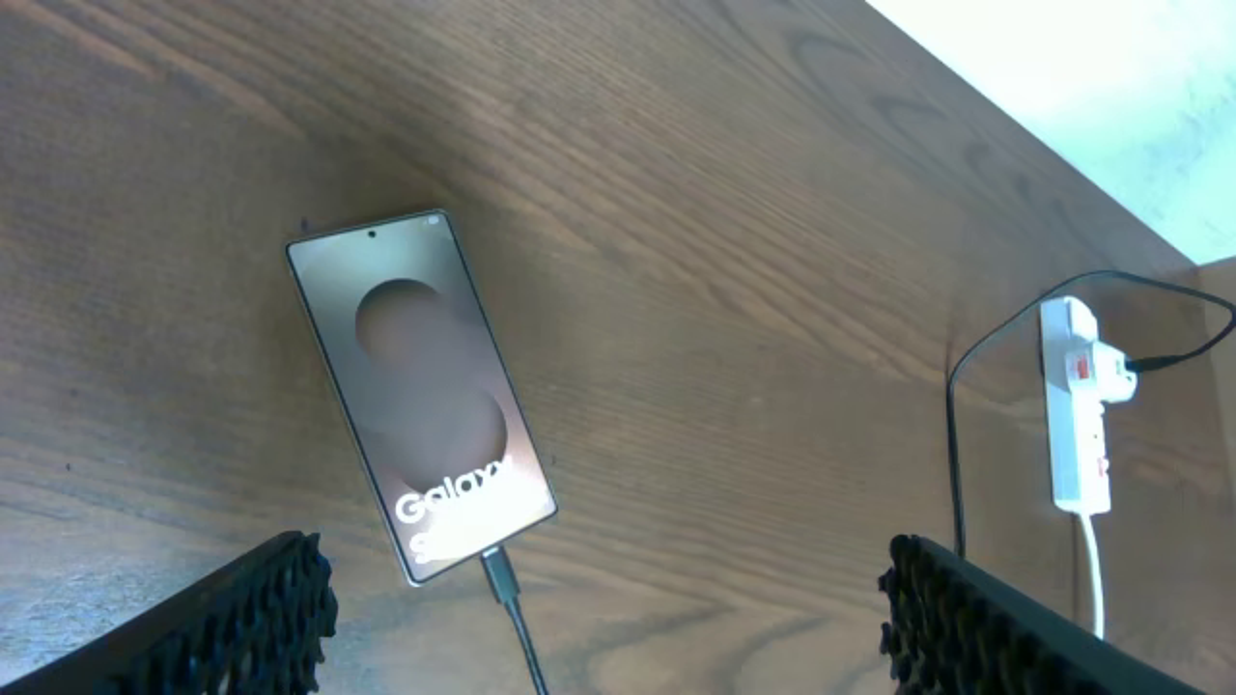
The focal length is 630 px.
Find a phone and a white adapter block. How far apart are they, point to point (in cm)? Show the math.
Phone: at (383, 278), depth ~ 28.8 cm
White adapter block: at (1088, 377), depth ~ 56.6 cm
Offset in the image plane ~ 53.7 cm
Depth offset = 56.6 - 28.8 = 27.8 cm
Distance = sqrt(offset in the image plane**2 + depth offset**2) = sqrt(53.7**2 + 27.8**2) = 60.5 cm
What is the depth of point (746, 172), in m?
0.44
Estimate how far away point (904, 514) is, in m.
0.46
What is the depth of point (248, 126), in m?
0.28
